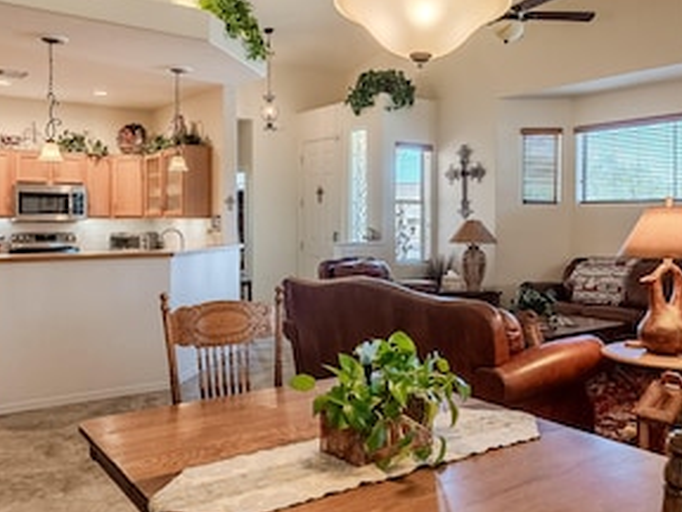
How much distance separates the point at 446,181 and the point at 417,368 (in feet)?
21.0

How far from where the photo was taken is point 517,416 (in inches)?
79.0

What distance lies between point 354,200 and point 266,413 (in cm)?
612

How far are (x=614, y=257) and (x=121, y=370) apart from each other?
479 centimetres

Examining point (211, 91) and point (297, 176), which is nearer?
point (211, 91)

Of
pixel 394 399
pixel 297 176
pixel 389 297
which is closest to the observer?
pixel 394 399

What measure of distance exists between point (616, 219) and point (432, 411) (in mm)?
5935

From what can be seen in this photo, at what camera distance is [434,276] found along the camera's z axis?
313 inches

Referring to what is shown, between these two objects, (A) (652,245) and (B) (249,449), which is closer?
(B) (249,449)

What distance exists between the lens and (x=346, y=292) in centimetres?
410

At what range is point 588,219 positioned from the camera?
23.4 feet

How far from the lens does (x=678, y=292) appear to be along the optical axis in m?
3.68

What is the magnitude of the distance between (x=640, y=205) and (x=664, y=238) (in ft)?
12.9

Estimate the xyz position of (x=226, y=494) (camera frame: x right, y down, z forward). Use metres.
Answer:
(-0.24, 0.51, 1.44)

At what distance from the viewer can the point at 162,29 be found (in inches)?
168

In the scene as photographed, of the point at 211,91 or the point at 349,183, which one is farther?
the point at 349,183

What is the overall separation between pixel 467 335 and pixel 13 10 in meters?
3.16

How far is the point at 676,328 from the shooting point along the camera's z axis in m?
3.54

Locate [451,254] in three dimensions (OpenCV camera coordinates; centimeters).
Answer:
(132, -2, 782)

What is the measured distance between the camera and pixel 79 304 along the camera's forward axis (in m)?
4.80

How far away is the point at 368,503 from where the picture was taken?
1.42 m

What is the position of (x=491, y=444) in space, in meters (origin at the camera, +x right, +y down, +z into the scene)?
(0.40, 0.49, 1.76)

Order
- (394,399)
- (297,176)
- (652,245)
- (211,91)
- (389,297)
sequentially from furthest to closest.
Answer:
(297,176) > (211,91) > (389,297) > (652,245) > (394,399)
